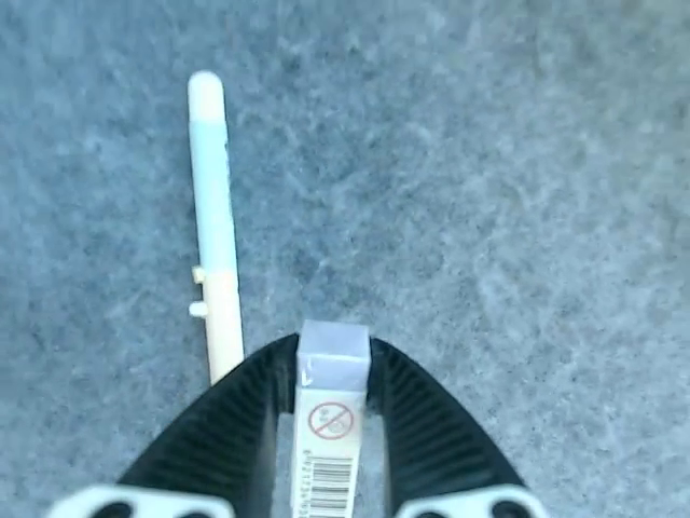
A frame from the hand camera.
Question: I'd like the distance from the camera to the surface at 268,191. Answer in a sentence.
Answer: Looking through the camera, the surface at 268,191 is about 169 mm away.

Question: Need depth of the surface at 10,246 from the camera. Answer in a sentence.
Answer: The surface at 10,246 appears at a camera distance of 169 mm.

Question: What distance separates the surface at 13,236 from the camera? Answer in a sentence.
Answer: The range from the camera to the surface at 13,236 is 169 mm.

